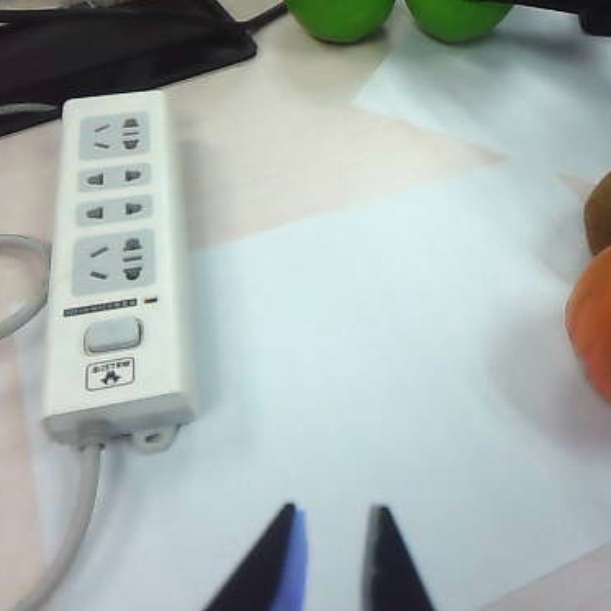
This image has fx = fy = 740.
Along the approach direction, how far is the white paper sheet at pixel (364, 367) past the fingertips in cm? Tell me briefly. -> 20.4 cm.
